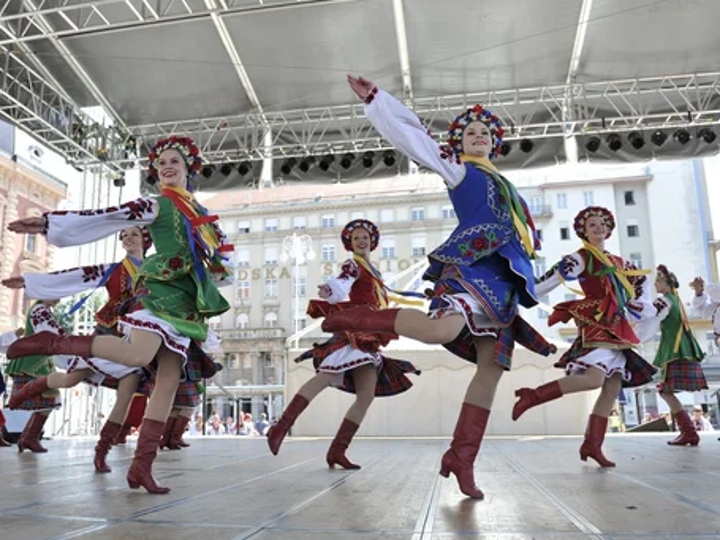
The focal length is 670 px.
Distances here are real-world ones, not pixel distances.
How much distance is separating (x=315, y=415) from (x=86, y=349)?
29.8 feet

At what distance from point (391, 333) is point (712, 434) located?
741 centimetres

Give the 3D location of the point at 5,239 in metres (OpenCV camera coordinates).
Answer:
(-11.85, -1.00, 22.14)

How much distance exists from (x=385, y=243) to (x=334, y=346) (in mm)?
33611

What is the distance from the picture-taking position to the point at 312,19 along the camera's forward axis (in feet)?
28.8

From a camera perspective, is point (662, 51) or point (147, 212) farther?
point (662, 51)

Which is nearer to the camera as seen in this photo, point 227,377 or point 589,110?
point 589,110

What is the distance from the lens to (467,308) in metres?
2.27

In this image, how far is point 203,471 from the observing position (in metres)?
3.20

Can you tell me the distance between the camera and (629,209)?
38.0 metres

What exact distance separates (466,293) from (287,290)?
1412 inches

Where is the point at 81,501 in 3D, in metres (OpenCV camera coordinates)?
(-0.84, 0.70, 2.00)

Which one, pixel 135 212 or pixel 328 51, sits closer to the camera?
pixel 135 212

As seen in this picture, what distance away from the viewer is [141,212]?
8.14 feet

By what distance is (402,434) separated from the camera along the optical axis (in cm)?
1101

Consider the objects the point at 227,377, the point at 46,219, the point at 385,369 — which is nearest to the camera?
the point at 46,219

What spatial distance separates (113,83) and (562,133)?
22.6ft

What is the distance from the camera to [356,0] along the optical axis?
8.44 metres

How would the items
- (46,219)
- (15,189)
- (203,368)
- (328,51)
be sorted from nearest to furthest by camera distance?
(46,219)
(203,368)
(328,51)
(15,189)

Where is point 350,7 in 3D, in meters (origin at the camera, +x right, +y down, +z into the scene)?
(-0.12, -3.30, 8.55)

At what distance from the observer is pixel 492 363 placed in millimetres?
2398

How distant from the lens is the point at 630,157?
433 inches

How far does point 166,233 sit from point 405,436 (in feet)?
29.3
